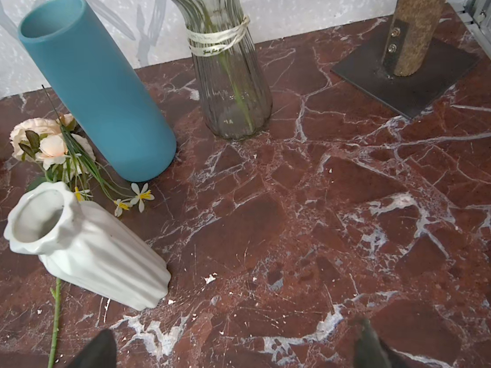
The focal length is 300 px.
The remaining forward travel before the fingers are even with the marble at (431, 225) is 20.7cm.
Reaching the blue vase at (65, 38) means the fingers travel 15.5cm left, 7.0cm up and 22.8cm forward.
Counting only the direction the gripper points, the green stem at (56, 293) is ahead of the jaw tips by 20.2cm.
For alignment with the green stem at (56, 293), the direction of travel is left.
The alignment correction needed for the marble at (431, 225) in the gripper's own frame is 21.6cm right and 10.4cm down.
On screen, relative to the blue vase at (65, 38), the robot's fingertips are lower.
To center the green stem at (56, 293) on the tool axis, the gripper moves 22.0cm left and 19.9cm down.
